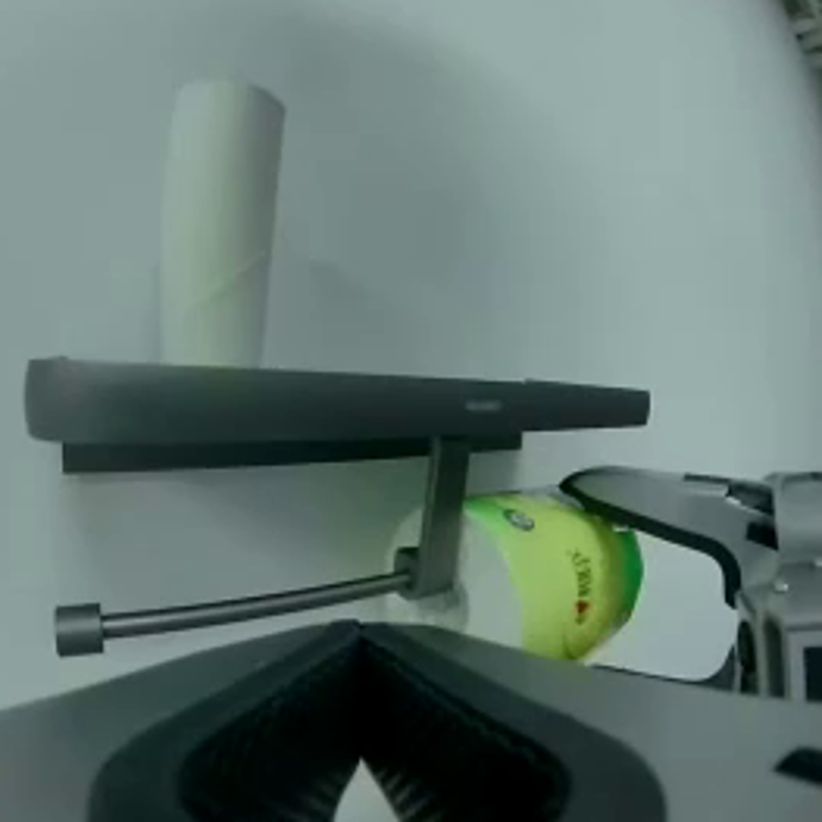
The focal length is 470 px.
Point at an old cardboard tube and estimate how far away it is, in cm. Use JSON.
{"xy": [220, 220], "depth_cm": 14.4}
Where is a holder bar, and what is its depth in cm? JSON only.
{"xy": [245, 611], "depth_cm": 15.3}
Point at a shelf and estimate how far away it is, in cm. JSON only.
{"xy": [329, 407], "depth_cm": 13.8}
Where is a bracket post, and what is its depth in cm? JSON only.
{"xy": [442, 517], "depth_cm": 18.5}
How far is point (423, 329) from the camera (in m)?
0.272
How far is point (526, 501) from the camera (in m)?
0.208
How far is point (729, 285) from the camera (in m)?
0.502
